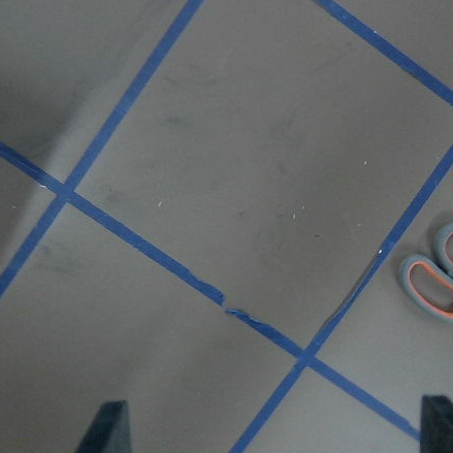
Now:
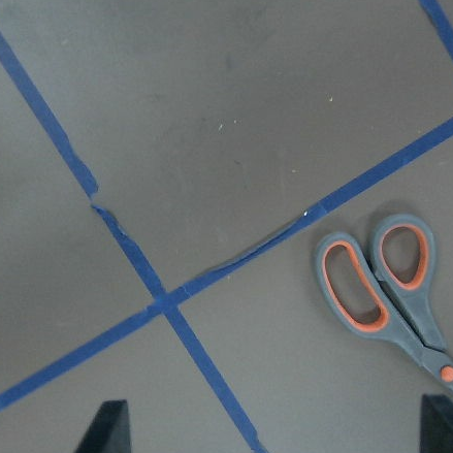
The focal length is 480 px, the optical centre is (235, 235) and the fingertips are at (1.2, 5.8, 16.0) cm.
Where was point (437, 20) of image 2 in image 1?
[417, 74]
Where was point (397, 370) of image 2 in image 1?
out of view
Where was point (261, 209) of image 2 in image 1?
[347, 262]
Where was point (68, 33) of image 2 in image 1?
[161, 197]
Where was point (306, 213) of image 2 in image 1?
[381, 250]
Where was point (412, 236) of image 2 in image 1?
out of view
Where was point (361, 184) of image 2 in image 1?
[411, 213]
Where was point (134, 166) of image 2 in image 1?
[244, 270]
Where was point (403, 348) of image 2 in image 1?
out of view
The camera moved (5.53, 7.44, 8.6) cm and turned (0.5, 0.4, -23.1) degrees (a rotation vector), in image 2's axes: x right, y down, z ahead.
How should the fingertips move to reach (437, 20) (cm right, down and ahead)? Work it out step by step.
Match in image 1: (417, 74)
Lens distortion: small
Without the rotation = (417, 74) rotated by (-0.5, -0.4, 23.1) degrees = (460, 162)
Parallax in y = 162 - 20 = 142 px
Pixels from centre = 162 - 235 = -73 px
Depth = (focal length * move down - pixels from centre * move ahead) / parallax = (480 * 7.44 - (-73) * 8.6) / 142 = (3571.2 - (-627.8)) / 142 = 4199 / 142 = 29.6 cm
Right of the camera = (x - centre x) * depth / focal length = (437 - 235) * 29.6 / 480 = 12.5 cm
Down from the camera = (y - centre y) * depth / focal length = (20 - 235) * 29.6 / 480 = -13.3 cm
From the fingertips = (right, down, depth) - fingertips = (12.5, -13.3, 29.6) - (1.2, 5.8, 16.0) = (11.3, -19.1, 13.6) cm
Between the fingers? no
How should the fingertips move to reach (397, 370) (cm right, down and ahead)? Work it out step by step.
Match in image 1: out of view, so can't triangulate
Depth ~ 31.3 cm
Right of the camera = (x - centre x) * depth / focal length = (397 - 235) * 31.3 / 480 = 10.6 cm
Down from the camera = (y - centre y) * depth / focal length = (370 - 235) * 31.3 / 480 = 8.8 cm
From the fingertips = (right, down, depth) - fingertips = (10.6, 8.8, 31.3) - (1.2, 5.8, 16.0) = (9.4, 3.0, 15.3) cm
Between the fingers? no
